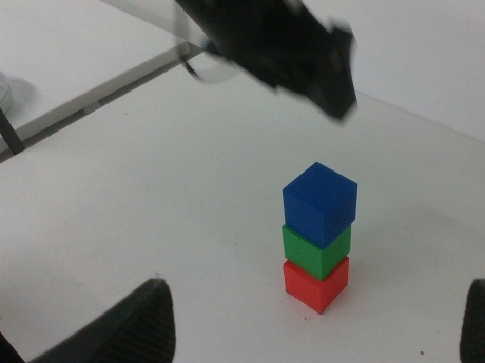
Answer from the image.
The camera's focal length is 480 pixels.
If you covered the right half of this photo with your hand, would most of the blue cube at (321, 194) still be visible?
No
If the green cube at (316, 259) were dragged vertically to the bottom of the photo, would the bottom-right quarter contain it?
Yes
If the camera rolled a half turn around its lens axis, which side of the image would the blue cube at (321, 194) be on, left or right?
Left
